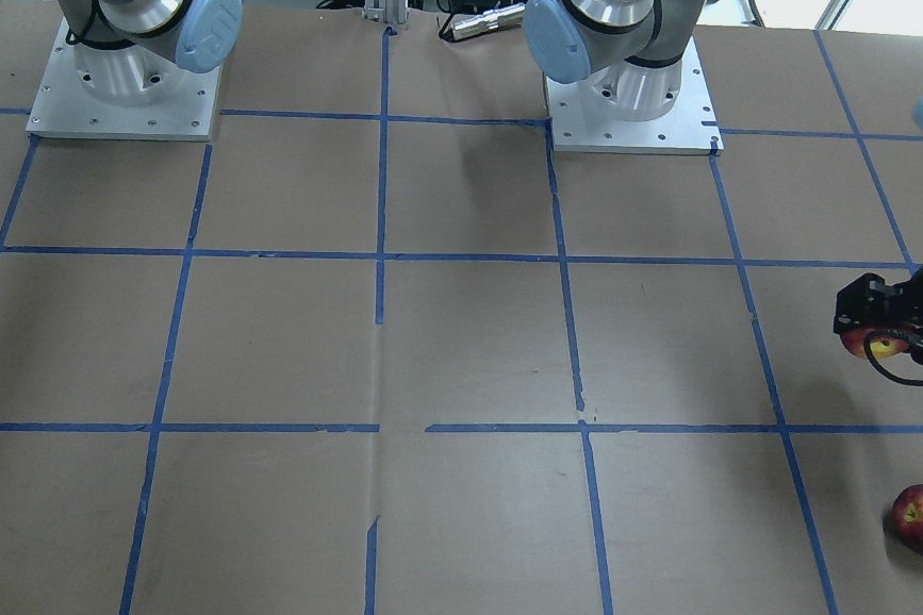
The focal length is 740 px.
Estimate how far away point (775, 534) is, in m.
0.811
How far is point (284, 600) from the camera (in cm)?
75.4
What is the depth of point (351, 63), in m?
1.147
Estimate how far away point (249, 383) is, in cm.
87.2
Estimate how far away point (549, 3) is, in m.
0.887
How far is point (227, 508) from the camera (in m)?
0.801
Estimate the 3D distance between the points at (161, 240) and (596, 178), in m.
0.599
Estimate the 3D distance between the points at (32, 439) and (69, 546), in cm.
13.5
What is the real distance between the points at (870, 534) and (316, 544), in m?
0.606
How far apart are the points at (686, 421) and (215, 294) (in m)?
0.596
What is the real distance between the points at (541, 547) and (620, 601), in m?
0.095
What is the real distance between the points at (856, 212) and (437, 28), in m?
0.684
